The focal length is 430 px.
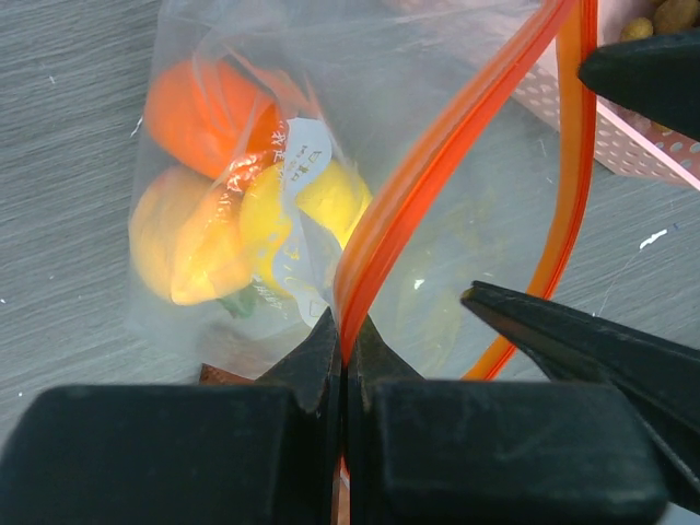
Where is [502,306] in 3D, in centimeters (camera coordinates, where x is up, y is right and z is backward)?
(-1.1, 4.0, -11.2)

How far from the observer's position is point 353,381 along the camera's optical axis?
82 millimetres

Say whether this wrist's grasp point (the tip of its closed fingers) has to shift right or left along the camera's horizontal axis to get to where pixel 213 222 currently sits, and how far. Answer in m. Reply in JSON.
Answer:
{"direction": "left", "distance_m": 0.082}

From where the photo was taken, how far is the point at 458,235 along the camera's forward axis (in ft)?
1.181

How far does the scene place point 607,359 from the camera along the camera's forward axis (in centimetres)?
9.3

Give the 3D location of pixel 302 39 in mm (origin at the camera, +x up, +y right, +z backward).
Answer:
(156, -34, -296)

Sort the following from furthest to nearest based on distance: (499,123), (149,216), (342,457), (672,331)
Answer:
(672,331) > (499,123) > (149,216) > (342,457)

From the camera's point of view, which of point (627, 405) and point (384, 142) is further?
point (384, 142)

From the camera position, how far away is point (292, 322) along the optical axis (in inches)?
13.50

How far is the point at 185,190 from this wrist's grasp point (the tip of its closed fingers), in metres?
0.180

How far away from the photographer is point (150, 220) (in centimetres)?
28.1

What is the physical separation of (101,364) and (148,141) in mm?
171

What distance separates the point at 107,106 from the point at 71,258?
109 millimetres

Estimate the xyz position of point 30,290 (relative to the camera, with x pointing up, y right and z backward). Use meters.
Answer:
(-0.018, -0.227, -0.300)

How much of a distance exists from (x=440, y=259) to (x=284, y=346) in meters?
0.147

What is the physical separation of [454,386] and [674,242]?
0.483m

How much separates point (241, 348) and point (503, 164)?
26.0 cm

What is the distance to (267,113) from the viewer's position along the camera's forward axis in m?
0.272

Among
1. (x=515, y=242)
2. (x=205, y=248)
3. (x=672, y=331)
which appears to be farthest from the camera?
(x=672, y=331)

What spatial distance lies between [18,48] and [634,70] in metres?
0.333

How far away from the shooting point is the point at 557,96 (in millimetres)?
288

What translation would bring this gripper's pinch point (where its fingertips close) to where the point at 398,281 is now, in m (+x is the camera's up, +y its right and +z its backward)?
(0.003, 0.042, -0.209)

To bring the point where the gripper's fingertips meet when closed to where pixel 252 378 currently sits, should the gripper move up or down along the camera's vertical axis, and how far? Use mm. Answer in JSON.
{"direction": "down", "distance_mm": 74}

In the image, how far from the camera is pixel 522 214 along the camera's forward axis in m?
0.368

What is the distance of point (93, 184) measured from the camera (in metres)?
0.292

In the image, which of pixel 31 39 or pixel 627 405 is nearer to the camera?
pixel 627 405

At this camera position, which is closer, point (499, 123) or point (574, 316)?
point (574, 316)
